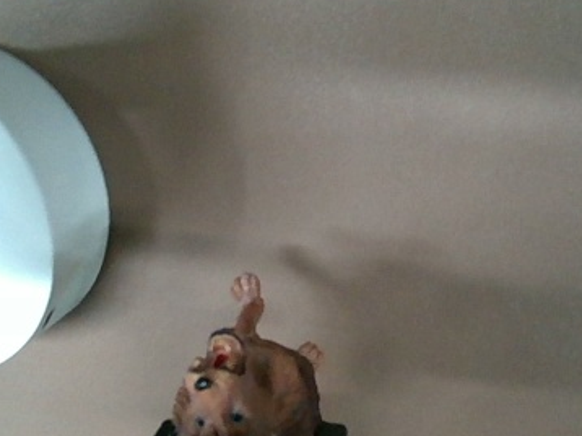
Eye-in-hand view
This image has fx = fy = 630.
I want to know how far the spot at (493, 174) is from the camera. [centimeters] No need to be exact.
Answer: Roughly 20cm
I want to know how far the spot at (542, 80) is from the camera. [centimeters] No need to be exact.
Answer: Roughly 18cm
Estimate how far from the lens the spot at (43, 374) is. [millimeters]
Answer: Roughly 261mm
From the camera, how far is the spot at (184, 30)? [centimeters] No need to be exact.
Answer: Roughly 20cm
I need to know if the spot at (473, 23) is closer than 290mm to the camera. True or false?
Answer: True
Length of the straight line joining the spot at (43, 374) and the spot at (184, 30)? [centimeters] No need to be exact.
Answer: Roughly 15cm
